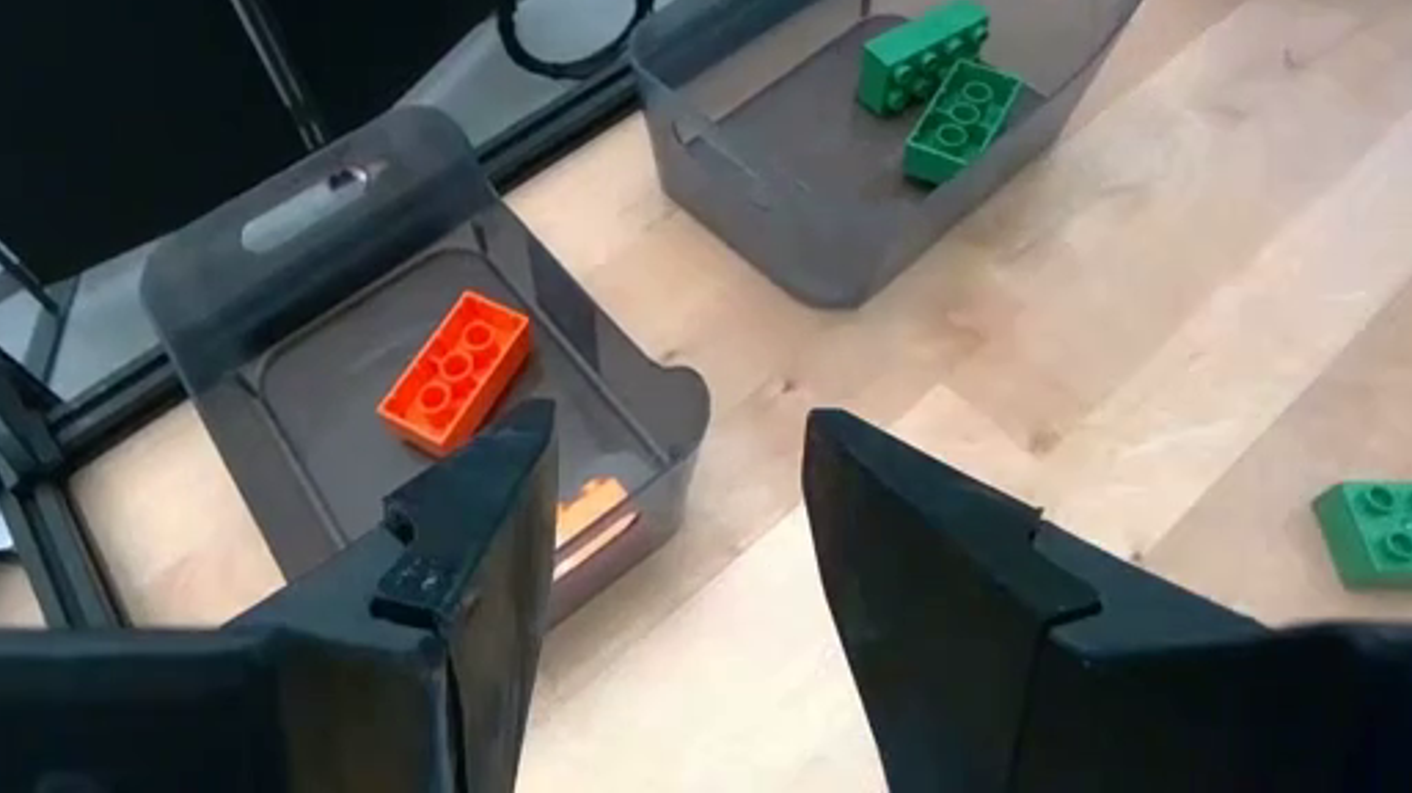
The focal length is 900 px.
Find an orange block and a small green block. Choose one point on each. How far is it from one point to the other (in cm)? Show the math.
Orange block: at (444, 395), depth ~ 35.1 cm
Small green block: at (1394, 532), depth ~ 29.3 cm
Offset in the image plane ~ 32.7 cm
Depth offset = 35.1 - 29.3 = 5.8 cm
Straight-line distance = sqrt(offset in the image plane**2 + depth offset**2) = sqrt(32.7**2 + 5.8**2) = 33.2 cm
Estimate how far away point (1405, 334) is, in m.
0.351
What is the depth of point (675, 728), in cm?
30.1
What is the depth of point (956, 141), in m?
0.397
